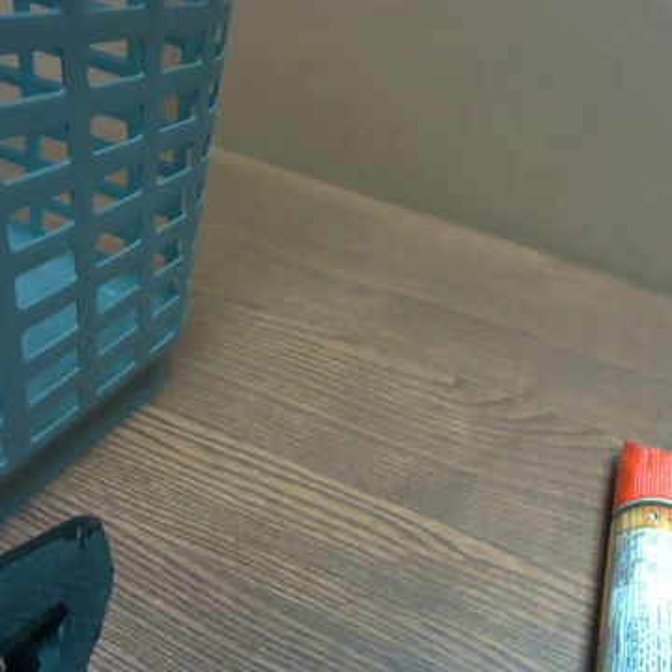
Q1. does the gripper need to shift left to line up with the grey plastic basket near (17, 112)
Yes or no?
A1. yes

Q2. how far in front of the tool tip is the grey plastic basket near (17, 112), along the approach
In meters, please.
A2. The grey plastic basket near (17, 112): 0.110 meters.

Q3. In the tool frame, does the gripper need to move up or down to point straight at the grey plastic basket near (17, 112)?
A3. Go up.

